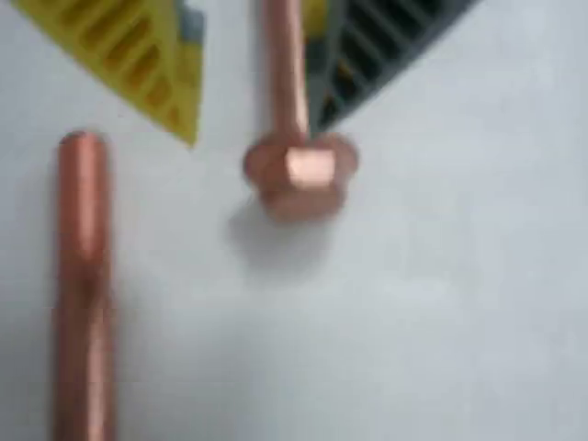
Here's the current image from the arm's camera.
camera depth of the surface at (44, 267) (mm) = 175
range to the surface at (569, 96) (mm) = 143
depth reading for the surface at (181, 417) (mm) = 194
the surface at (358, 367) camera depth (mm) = 182
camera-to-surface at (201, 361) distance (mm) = 185
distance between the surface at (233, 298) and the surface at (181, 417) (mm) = 67
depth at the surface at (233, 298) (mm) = 175
